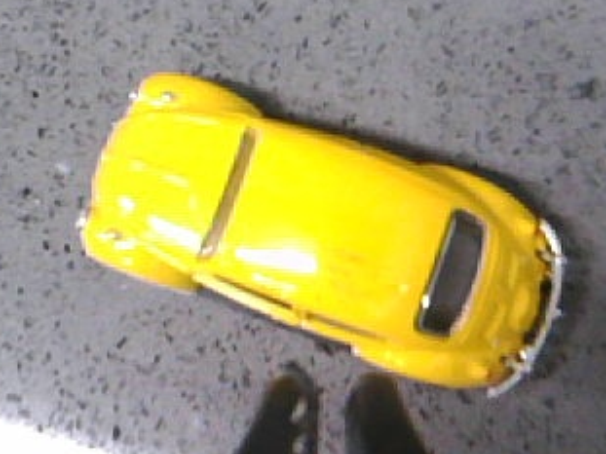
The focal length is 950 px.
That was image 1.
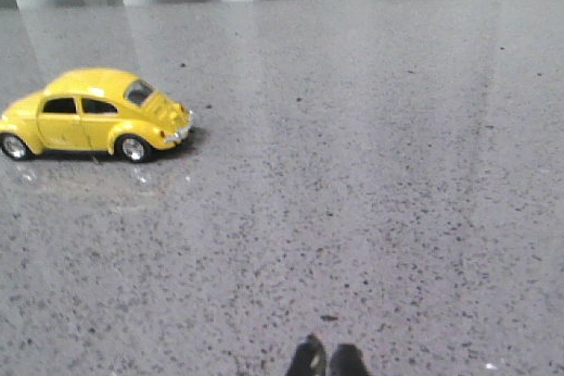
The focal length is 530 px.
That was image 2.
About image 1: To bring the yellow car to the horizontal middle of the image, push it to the left.
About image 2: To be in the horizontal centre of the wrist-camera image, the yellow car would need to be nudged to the right.
